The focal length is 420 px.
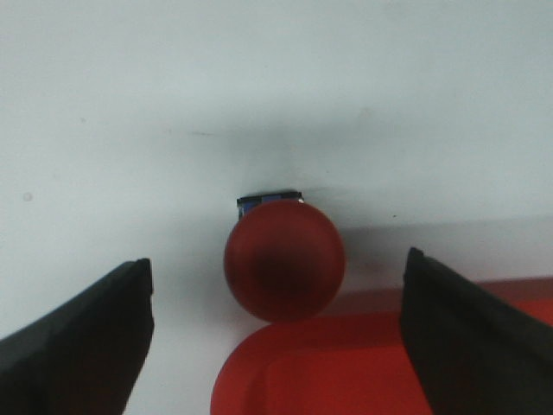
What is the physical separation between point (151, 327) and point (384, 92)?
0.520 ft

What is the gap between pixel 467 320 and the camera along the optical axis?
0.271 feet

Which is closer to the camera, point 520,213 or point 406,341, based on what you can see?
point 406,341

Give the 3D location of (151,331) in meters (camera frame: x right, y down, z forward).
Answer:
(-0.033, 0.037, 0.110)

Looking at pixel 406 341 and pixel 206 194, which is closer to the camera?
pixel 406 341

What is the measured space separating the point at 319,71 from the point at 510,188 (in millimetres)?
113

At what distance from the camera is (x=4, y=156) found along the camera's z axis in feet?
0.654

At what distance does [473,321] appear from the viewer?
81 mm

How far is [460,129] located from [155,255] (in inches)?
6.45

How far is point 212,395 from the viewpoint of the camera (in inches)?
7.06

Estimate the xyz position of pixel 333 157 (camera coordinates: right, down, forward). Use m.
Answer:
(0.028, -0.015, 0.211)

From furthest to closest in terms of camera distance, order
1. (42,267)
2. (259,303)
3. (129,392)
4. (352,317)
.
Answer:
(42,267) → (352,317) → (259,303) → (129,392)

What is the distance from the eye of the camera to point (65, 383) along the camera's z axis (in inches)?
2.79

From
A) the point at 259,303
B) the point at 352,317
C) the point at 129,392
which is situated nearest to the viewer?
the point at 129,392

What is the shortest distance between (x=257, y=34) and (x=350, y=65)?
48 millimetres

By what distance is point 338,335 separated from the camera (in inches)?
7.06

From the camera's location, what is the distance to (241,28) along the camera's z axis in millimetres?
208

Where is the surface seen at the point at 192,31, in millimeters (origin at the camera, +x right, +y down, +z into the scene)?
(-41, -76, 206)

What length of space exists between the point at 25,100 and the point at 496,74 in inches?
9.08

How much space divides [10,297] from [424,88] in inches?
8.81

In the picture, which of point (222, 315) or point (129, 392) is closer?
point (129, 392)

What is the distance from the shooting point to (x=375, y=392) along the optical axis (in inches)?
8.33

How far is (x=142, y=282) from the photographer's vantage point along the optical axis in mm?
104
